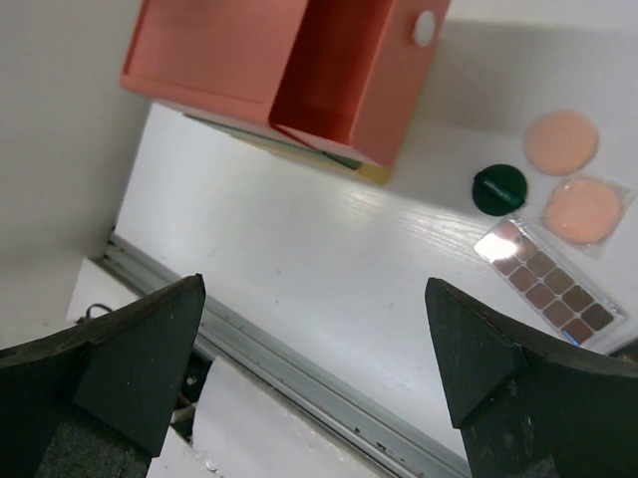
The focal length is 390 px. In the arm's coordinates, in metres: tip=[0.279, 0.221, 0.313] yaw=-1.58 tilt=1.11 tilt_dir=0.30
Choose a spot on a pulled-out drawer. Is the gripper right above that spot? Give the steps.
Pulled-out drawer: pixel (339, 70)
Going straight down, the gripper lands at: (474, 293)
Gap right in the picture ≈ -0.068 m
Gap up in the picture ≈ 0.184 m
Picture right, in the arm's axes = (cos(yaw), sin(yaw)) = (cos(-1.58), sin(-1.58)) = (-0.009, -1.000)
Picture up, in the arm's axes = (-sin(yaw), cos(yaw)) = (1.000, -0.009)
Move = gap right × picture right + gap up × picture up = -0.068 × (-0.009, -1.000) + 0.184 × (1.000, -0.009) = (0.185, 0.066) m
New position = tip + move = (0.279, 0.221) + (0.185, 0.066) = (0.464, 0.287) m
Distance to move = √(0.185² + 0.066²) = 0.196 m
Lined up (within 0.02 m)? 0.196 ≥ 0.02, so no
